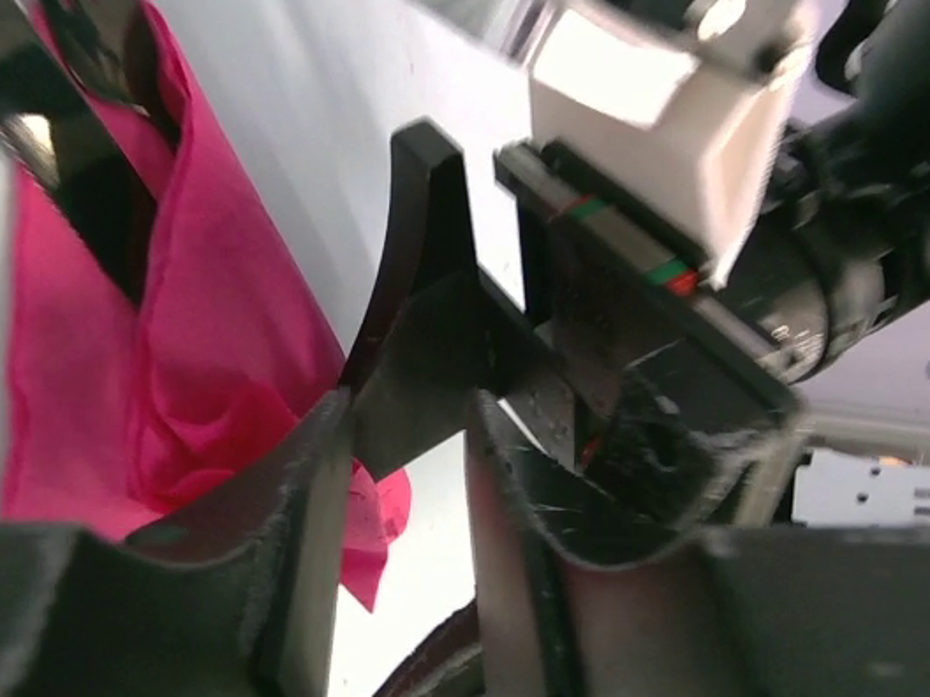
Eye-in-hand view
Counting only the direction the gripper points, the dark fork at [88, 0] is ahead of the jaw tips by 6.2 cm.
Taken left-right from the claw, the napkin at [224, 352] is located 4.8 cm to the left.
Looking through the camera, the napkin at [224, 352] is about 18.3 cm away.
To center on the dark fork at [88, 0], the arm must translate left.
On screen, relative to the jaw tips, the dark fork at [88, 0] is higher.
